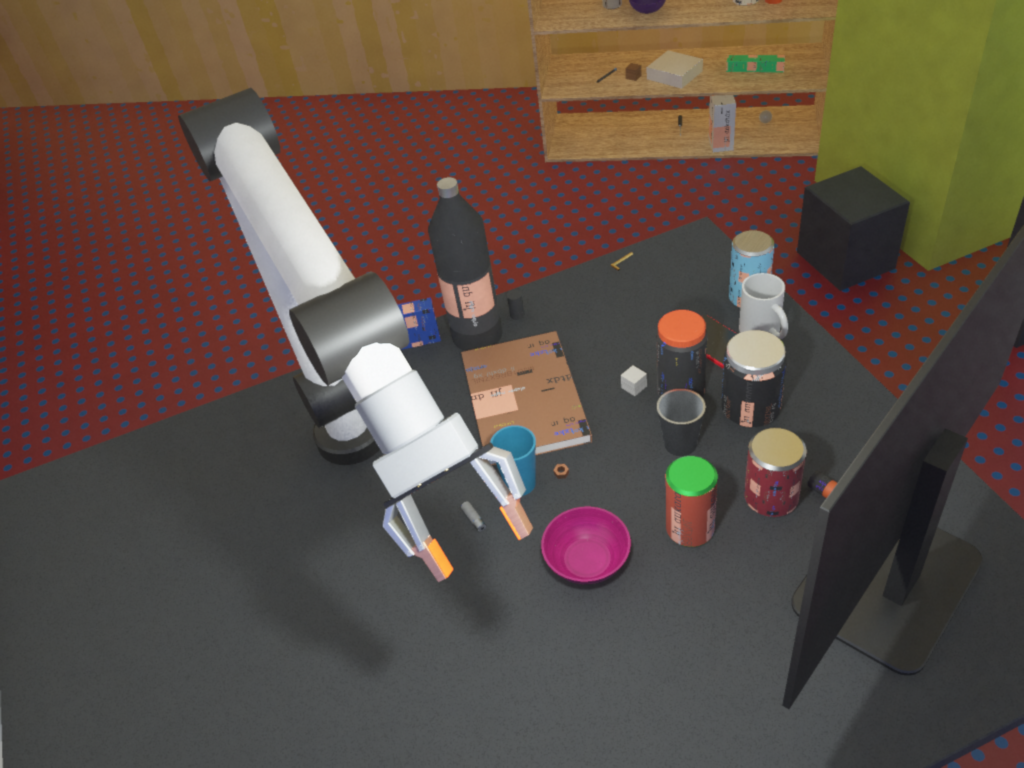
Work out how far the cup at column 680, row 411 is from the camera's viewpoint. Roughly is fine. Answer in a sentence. It's about 1.4 m away.
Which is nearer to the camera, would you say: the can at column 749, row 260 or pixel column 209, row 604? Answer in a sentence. Pixel column 209, row 604 sits closer.
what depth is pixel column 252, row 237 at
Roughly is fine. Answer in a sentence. I'd say 1.2 m.
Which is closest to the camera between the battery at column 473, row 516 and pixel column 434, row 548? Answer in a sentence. It's pixel column 434, row 548.
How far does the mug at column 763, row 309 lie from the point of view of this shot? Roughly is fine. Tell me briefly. 1.5 m or so.
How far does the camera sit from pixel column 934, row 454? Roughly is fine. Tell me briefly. 1.0 m, roughly.
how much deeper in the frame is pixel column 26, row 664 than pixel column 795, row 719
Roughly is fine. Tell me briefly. 0.2 m behind.
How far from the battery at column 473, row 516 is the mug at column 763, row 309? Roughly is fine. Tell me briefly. About 0.6 m.
